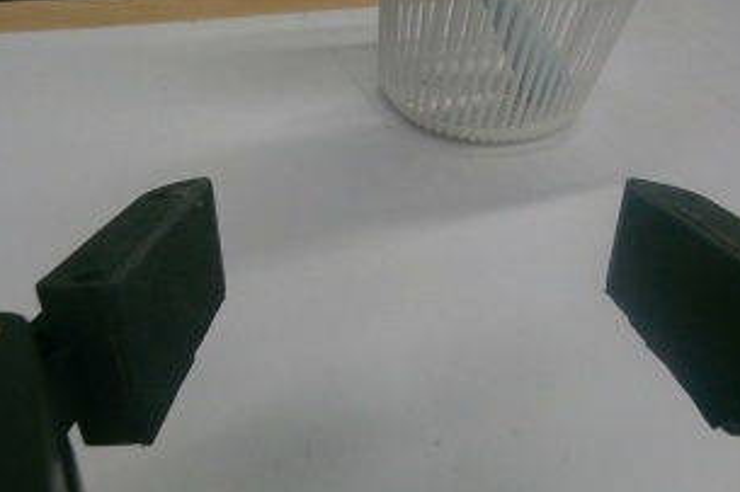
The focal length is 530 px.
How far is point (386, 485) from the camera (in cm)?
16.1
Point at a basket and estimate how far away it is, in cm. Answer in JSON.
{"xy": [513, 39], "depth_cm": 24.5}
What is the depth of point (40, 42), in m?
0.314
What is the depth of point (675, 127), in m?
0.335
